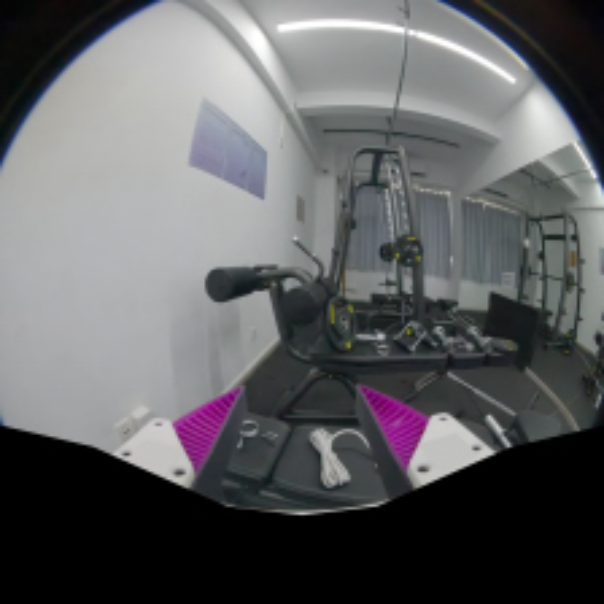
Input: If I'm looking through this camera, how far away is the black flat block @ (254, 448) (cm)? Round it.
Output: 55 centimetres
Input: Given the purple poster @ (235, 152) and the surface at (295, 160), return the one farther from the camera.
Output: the surface at (295, 160)
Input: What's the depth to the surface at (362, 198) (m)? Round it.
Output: 4.21 metres
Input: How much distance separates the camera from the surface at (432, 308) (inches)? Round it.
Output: 111 inches
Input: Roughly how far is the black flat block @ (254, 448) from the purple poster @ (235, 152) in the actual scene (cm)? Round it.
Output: 157 centimetres
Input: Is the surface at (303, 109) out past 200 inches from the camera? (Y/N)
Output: N
